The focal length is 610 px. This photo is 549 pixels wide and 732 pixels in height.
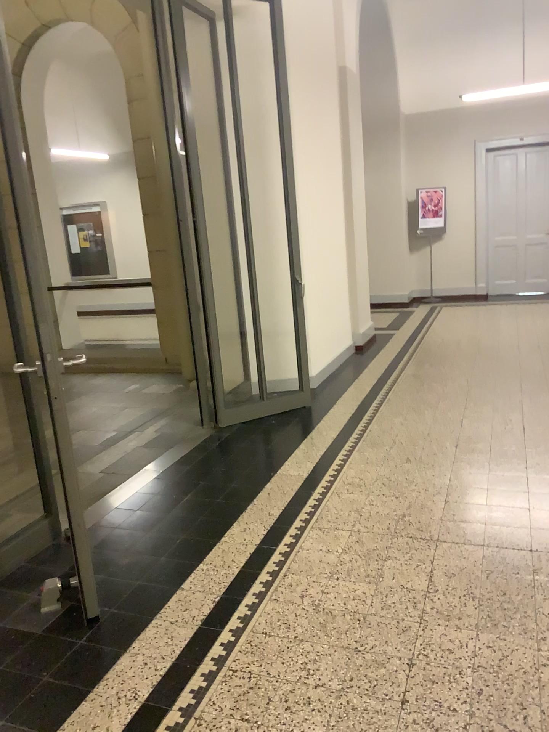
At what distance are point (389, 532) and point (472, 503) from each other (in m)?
0.51

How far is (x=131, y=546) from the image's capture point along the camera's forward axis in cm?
295

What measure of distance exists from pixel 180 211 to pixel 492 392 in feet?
9.18

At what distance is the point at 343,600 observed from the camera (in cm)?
241

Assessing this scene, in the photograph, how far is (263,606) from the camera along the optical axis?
242cm

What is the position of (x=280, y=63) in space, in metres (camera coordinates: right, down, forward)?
(0.05, -2.15, 4.43)

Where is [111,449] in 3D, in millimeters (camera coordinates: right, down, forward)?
(-1136, 639, 4273)

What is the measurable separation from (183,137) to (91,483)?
2381 mm

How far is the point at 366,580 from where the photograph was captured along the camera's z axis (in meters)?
2.53

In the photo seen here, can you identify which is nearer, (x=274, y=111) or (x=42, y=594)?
(x=42, y=594)

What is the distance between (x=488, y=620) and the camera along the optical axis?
2.22m

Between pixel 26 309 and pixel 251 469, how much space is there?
1666 mm

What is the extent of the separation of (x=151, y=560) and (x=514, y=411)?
9.27ft

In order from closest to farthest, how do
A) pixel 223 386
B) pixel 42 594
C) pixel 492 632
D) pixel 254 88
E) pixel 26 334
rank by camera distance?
pixel 492 632
pixel 42 594
pixel 26 334
pixel 254 88
pixel 223 386

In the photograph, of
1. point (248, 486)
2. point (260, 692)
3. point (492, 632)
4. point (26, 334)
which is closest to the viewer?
point (260, 692)

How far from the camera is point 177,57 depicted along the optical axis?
4.07m

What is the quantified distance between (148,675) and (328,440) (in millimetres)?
2268

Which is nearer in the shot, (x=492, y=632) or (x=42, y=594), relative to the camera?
(x=492, y=632)

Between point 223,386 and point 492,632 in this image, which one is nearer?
point 492,632

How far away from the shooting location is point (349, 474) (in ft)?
11.8

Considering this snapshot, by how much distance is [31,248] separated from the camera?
2.96m

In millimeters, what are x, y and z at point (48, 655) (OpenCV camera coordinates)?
(-827, 1092, 2238)

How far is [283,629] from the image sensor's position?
2273mm
